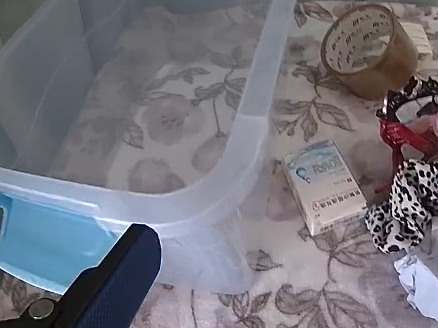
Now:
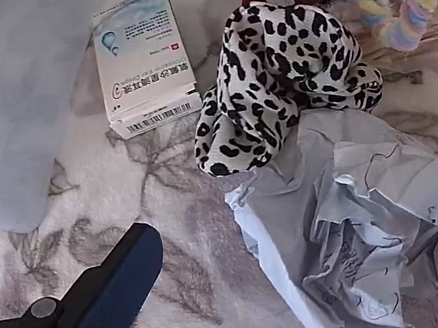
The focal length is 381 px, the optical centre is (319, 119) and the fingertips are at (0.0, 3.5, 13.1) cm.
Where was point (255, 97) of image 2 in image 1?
[415, 209]
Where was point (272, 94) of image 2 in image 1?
[422, 207]
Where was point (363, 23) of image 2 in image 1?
out of view
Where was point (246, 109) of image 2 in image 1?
[409, 216]
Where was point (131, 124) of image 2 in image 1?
[324, 226]
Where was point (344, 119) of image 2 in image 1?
out of view
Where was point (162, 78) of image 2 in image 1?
[345, 199]
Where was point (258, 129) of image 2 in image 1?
[415, 226]
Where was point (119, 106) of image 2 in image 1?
[319, 215]
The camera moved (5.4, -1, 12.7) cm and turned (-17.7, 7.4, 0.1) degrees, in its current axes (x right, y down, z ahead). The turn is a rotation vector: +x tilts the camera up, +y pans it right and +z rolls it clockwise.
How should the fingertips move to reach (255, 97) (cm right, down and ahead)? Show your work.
Same point in image 1: (415, 209)
Lens distortion: too large to triangulate
Estimated depth ≈ 13.0 cm
Right of the camera = (x - centre x) × depth / focal length = (255 - 319) × 13.0 / 381 = -2.2 cm
Down from the camera = (y - centre y) × depth / focal length = (97 - 119) × 13.0 / 381 = -0.8 cm
Offset = (right, down, depth) - fingertips = (-2.2, -0.8, 13.0) - (0.0, 3.5, 13.1) = (-2.2, -4.3, -0.1) cm
Between the fingers? no
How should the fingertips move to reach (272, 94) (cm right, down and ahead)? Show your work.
Same point in image 1: (422, 207)
Lens distortion: too large to triangulate
Estimated depth ≈ 13.1 cm
Right of the camera = (x - centre x) × depth / focal length = (272 - 319) × 13.1 / 381 = -1.6 cm
Down from the camera = (y - centre y) × depth / focal length = (94 - 119) × 13.1 / 381 = -0.9 cm
Offset = (right, down, depth) - fingertips = (-1.6, -0.9, 13.1) - (0.0, 3.5, 13.1) = (-1.6, -4.4, 0.0) cm
Between the fingers? no
